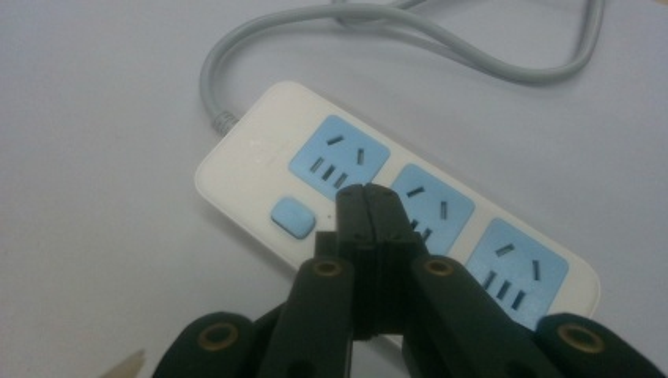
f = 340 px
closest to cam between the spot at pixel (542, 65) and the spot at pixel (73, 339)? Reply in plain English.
Looks like the spot at pixel (73, 339).
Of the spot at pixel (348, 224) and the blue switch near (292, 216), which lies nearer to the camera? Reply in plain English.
The nearer one is the spot at pixel (348, 224).
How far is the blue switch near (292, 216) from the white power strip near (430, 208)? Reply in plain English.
Looks like 58 millimetres.
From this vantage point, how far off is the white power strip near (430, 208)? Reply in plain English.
It's roughly 143 millimetres from the lens.
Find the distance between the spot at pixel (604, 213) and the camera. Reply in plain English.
The camera is 172 millimetres from the spot at pixel (604, 213).
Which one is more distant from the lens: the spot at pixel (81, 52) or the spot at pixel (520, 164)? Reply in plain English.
The more distant is the spot at pixel (81, 52).
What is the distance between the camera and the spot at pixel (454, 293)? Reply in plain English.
64 millimetres or so.
